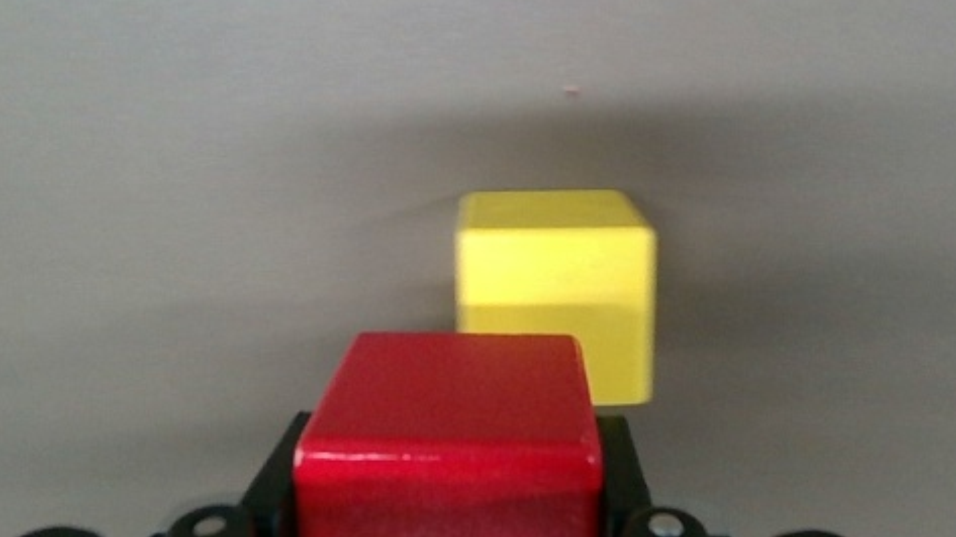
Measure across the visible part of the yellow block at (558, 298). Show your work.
Physical size ≈ 5.2 cm
Opposite edges: (455, 298), (655, 298)
Size in the image = 655 - 455 = 200 px
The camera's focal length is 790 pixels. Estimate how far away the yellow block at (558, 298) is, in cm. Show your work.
Depth = focal length · physical size / size in the image = 790 · 5.2 / 200 = 20.5 cm
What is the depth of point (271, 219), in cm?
24.7
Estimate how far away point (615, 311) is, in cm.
20.3
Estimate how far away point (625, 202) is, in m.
0.232
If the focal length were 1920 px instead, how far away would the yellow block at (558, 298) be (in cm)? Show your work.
Depth = focal length · physical size / size in the image = 1920 · 5.2 / 200 = 49.9 cm
